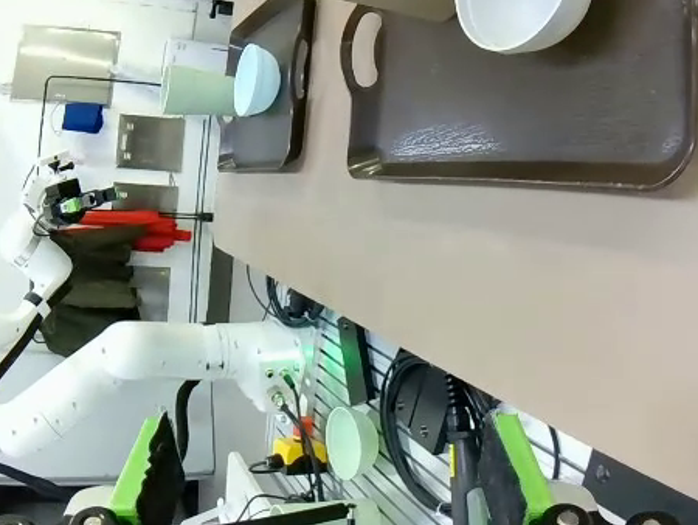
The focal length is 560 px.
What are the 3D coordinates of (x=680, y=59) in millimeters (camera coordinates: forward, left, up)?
(276, -196, 118)

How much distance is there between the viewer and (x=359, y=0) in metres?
0.428

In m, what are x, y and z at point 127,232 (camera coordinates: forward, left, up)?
(4.178, 1.730, 0.240)

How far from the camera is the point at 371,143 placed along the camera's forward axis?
1.922 ft

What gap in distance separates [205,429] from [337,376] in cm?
397.6

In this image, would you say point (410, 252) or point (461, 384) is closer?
point (410, 252)

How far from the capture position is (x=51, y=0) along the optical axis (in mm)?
3751

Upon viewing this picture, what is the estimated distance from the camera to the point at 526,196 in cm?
40.0

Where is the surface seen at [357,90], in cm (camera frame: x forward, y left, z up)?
(59.2, -1.1, 18.6)

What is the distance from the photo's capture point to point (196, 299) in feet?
15.346

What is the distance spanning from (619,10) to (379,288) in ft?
1.188

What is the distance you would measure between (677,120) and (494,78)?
172 mm

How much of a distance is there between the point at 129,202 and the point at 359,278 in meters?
4.148

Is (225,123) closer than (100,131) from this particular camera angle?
Yes

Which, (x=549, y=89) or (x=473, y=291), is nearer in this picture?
(x=549, y=89)

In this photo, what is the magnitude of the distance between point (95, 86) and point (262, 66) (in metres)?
3.916

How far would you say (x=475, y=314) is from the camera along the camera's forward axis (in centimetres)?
44.8

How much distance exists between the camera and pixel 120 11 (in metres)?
3.996

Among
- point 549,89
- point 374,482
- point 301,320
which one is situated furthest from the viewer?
point 301,320

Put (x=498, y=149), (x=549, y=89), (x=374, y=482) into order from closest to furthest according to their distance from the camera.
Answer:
1. (x=549, y=89)
2. (x=498, y=149)
3. (x=374, y=482)

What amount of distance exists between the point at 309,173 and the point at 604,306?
48.9 cm

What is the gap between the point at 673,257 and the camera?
0.290 metres

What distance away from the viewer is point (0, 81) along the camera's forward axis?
3694 millimetres
